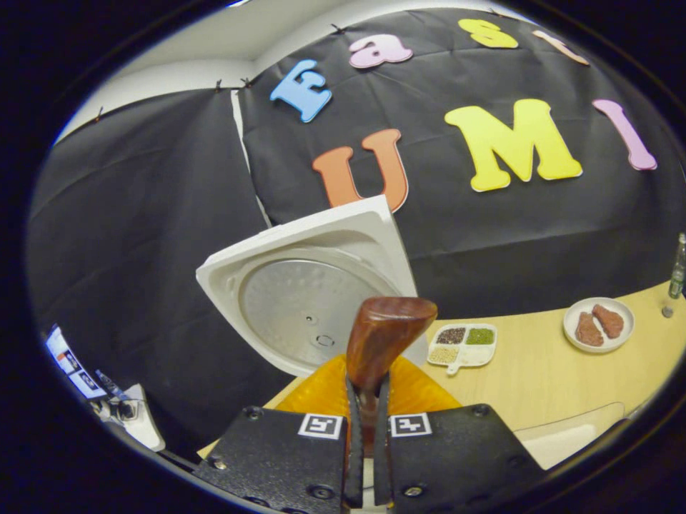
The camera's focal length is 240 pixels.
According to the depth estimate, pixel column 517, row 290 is fifty-three centimetres from the camera.
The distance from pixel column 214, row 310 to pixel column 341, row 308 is eighty-seven centimetres.
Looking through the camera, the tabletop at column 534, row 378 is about twenty-six centimetres away.
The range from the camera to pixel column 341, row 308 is twenty-two centimetres.
